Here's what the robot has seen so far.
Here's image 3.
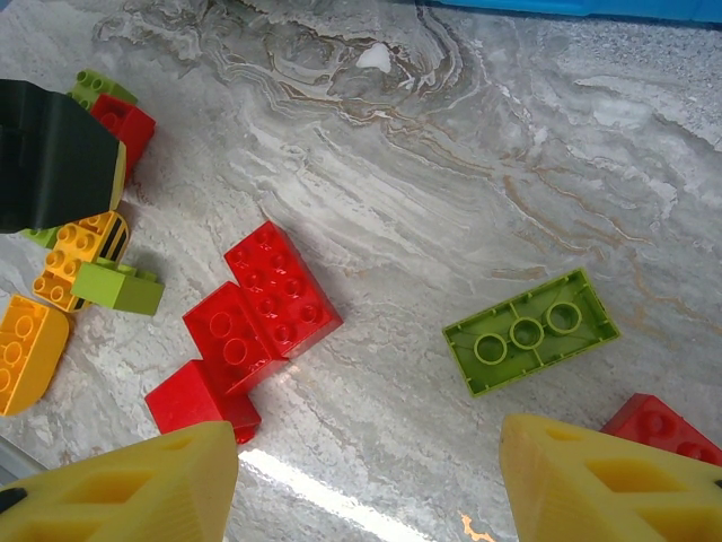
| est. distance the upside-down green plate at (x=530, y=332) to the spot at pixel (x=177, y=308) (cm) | 19 |
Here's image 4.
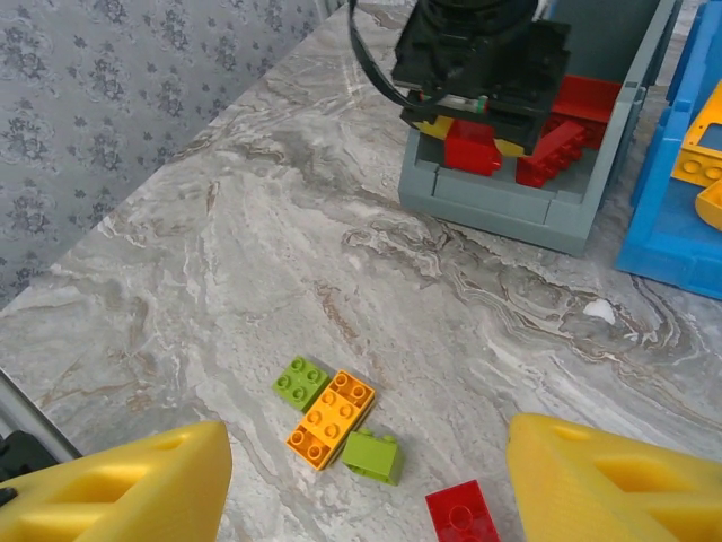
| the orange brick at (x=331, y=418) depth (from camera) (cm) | 30 |
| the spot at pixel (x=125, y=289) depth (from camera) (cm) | 44 |
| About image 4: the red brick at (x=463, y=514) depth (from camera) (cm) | 25 |
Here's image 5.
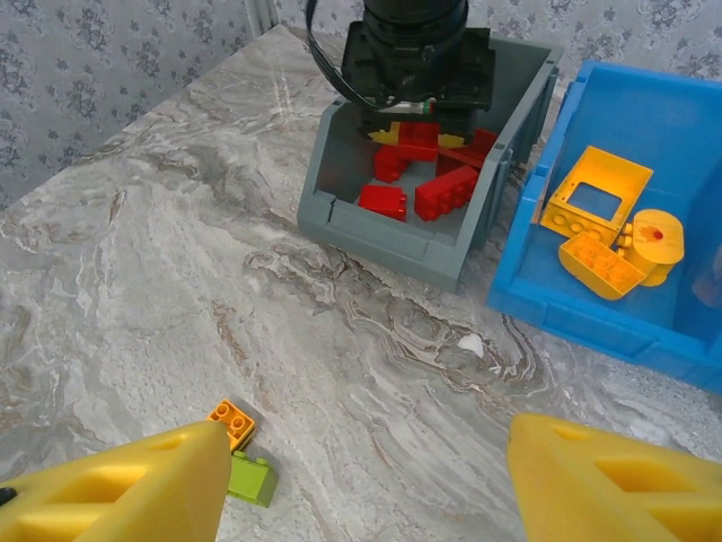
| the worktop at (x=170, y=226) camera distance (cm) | 46 |
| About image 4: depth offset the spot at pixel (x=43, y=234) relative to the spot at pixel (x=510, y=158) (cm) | 10 |
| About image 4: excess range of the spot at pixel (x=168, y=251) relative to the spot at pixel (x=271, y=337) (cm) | 9 |
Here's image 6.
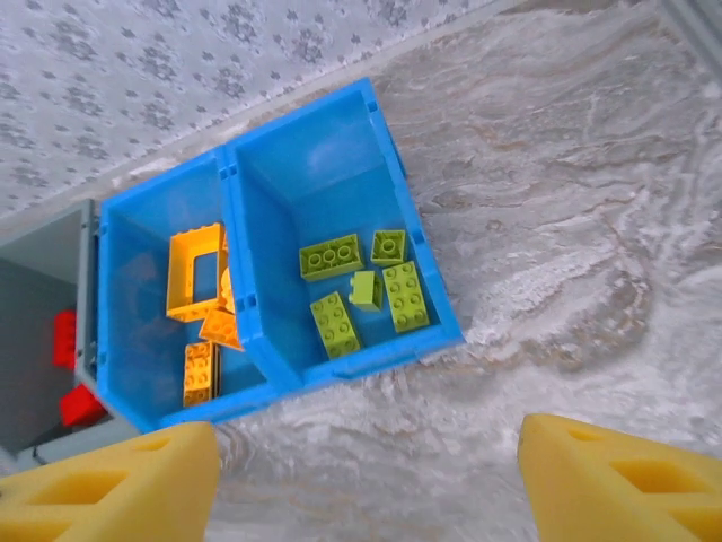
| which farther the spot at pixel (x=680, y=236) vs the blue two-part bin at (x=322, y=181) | blue two-part bin at (x=322, y=181) |
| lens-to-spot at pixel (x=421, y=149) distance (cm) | 49 |
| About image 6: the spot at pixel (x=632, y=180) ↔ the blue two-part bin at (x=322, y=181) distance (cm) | 30 |
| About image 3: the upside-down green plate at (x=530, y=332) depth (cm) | 18 |
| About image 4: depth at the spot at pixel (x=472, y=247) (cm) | 38 |
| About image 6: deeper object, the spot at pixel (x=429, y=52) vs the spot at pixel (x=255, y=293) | spot at pixel (x=429, y=52) |
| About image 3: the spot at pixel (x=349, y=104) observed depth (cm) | 25 |
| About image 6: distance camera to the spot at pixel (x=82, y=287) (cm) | 41 |
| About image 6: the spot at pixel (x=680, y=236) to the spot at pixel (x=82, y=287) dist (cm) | 54 |
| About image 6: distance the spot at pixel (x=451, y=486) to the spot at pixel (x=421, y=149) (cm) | 34 |
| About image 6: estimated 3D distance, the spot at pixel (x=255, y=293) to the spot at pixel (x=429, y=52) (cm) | 37 |
